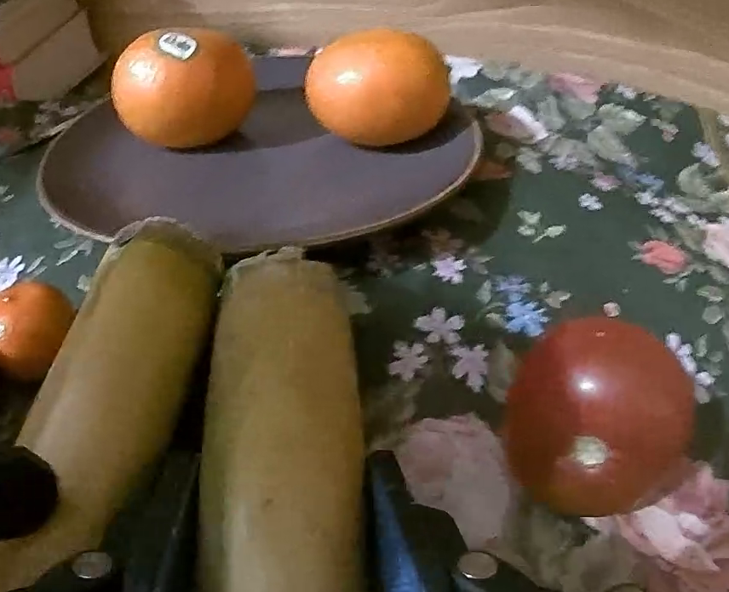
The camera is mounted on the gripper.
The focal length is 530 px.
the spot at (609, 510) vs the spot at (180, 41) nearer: spot at (609, 510)
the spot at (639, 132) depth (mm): 268
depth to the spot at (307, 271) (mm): 134
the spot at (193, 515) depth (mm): 92
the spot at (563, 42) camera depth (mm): 294
